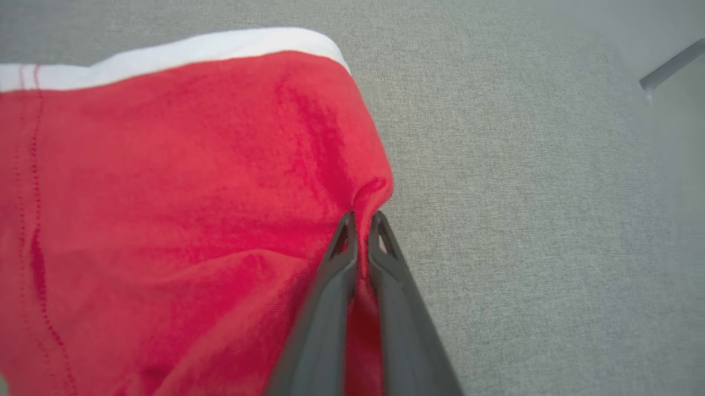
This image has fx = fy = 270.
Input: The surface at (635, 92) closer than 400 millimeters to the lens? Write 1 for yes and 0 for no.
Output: 1
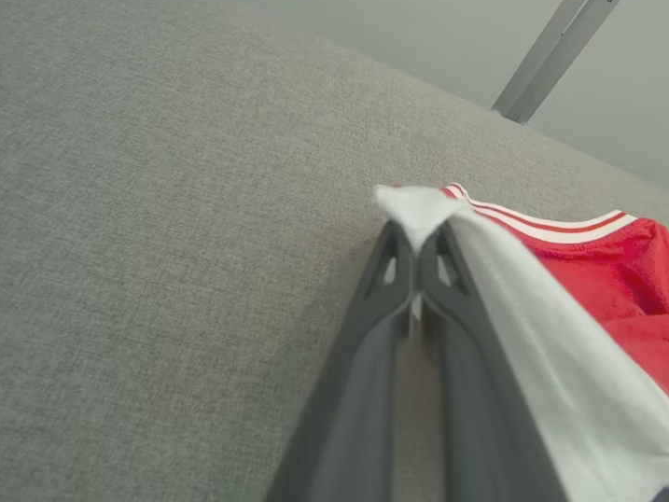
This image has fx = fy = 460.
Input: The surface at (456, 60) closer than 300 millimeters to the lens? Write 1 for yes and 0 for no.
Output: 0
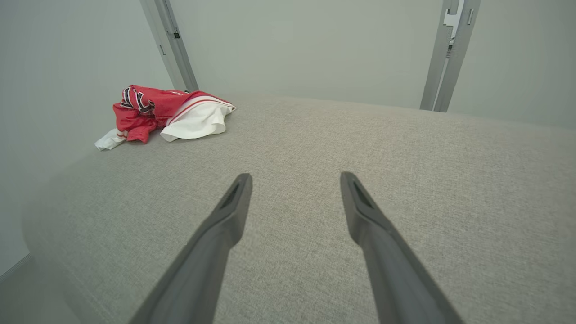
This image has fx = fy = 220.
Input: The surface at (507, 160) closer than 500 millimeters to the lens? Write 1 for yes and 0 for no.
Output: 1
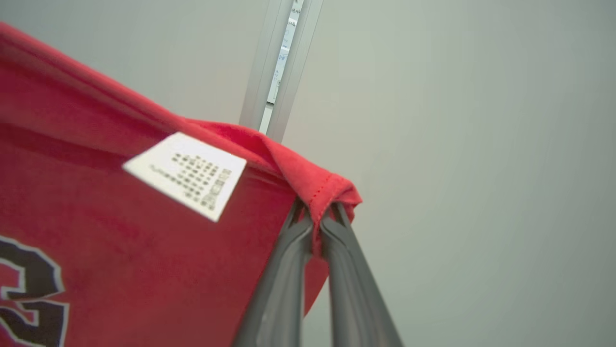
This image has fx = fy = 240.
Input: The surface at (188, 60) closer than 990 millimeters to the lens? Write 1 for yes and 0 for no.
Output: 1
